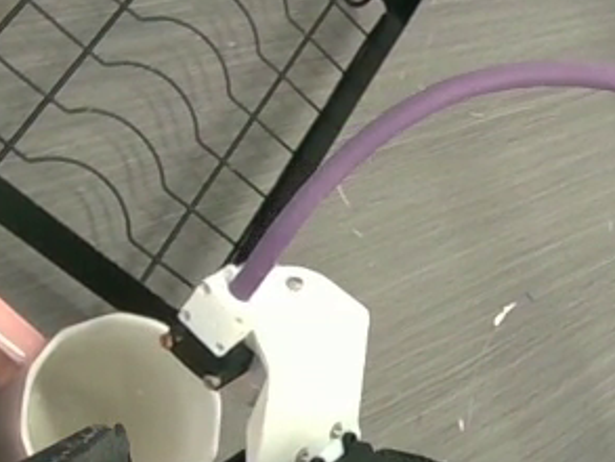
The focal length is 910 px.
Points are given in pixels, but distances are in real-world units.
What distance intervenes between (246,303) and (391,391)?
308mm

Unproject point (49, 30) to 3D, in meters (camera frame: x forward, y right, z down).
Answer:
(0.496, -0.130, -0.101)

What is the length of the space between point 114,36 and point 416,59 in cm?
22.4

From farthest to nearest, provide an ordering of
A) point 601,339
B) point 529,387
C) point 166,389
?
point 601,339 > point 529,387 > point 166,389

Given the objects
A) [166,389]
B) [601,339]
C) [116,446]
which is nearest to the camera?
[116,446]

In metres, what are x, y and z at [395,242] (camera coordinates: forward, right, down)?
(0.600, 0.060, 0.008)

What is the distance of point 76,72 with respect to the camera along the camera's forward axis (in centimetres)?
49.8

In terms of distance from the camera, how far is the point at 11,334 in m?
0.367

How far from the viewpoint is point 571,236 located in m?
0.686

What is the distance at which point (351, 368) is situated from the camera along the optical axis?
0.992 ft

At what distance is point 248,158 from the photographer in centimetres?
53.5

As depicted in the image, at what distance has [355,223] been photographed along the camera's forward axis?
0.588 m

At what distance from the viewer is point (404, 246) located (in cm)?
60.3

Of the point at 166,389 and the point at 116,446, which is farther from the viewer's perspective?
the point at 166,389

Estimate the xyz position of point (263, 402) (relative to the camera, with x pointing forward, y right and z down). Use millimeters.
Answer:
(277, -13, 53)

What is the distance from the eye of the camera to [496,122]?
2.207 ft

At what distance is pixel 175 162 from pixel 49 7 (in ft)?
0.324

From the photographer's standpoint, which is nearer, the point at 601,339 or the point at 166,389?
the point at 166,389

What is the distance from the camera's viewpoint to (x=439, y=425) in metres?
0.583

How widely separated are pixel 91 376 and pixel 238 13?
26.0 cm

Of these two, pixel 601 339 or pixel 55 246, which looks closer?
pixel 55 246

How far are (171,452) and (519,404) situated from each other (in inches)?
12.32

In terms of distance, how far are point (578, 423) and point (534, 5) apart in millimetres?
329
